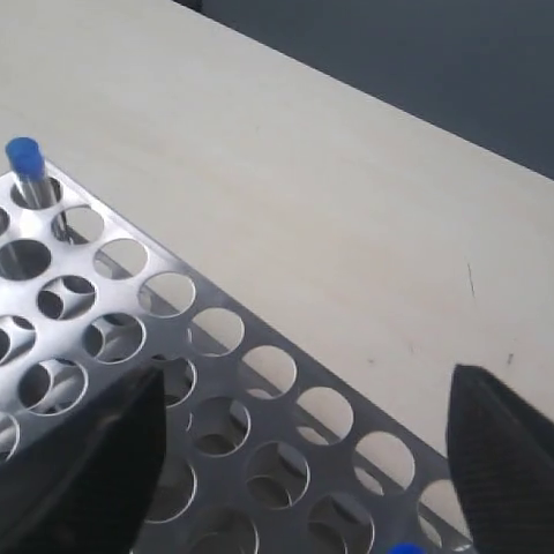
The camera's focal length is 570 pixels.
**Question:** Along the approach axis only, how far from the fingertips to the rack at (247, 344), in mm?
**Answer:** Around 93 mm to go.

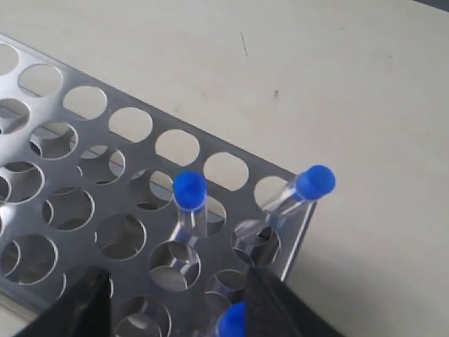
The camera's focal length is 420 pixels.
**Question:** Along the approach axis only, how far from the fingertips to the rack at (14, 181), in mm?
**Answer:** Around 80 mm to go.

